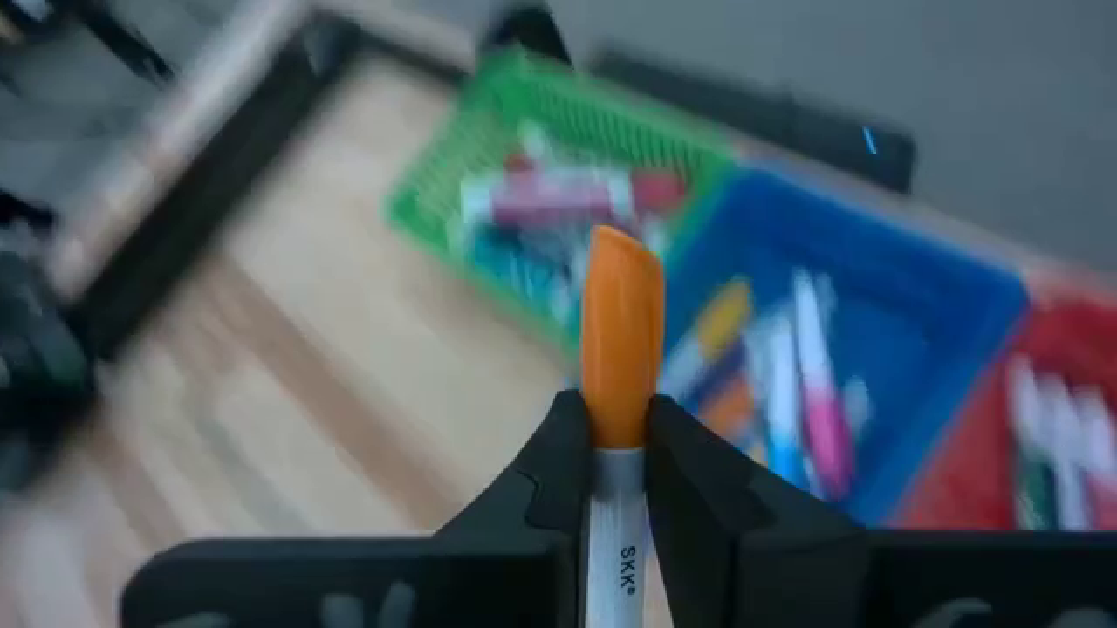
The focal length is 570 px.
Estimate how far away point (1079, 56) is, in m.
1.08
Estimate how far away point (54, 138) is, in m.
1.90
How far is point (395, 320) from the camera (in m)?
0.35
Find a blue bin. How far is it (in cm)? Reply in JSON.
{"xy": [929, 306], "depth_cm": 23.3}
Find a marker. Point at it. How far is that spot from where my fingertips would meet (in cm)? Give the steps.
Where the fingertips would meet: at (615, 414), depth ≈ 10.9 cm
Marker: at (828, 428), depth ≈ 22.7 cm
Ahead = object depth - fingertip depth = 22.7 - 10.9 = 11.8 cm
Right of the fingertips ≈ 9.7 cm
Down from the fingertips ≈ 2.6 cm
Total distance = √(ahead² + right² + down²) = √(11.8² + 9.7² + 2.6²) = 15.5 cm
